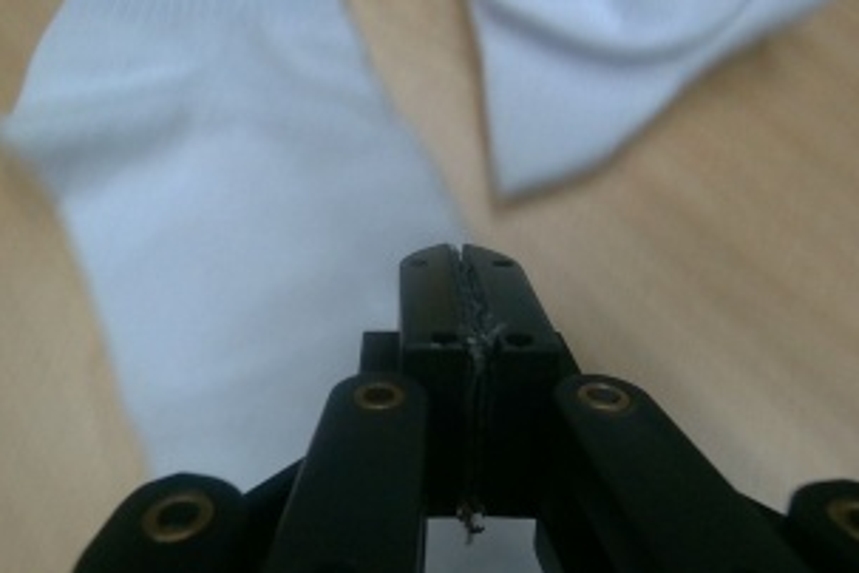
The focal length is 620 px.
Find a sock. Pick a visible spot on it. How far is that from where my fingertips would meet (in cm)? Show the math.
Where the fingertips would meet: pixel (441, 307), depth ~ 11.2 cm
Sock: pixel (613, 9), depth ~ 15.1 cm
Ahead = object depth - fingertip depth = 15.1 - 11.2 = 3.9 cm
Right of the fingertips ~ 4.6 cm
Down from the fingertips ~ -7.1 cm
Distance = sqrt(ahead**2 + right**2 + down**2) = sqrt(3.9**2 + 4.6**2 + (-7.1)**2) = 9.3 cm
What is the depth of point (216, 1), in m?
0.162
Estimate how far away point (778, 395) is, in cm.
13.4
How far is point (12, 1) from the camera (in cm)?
16.5
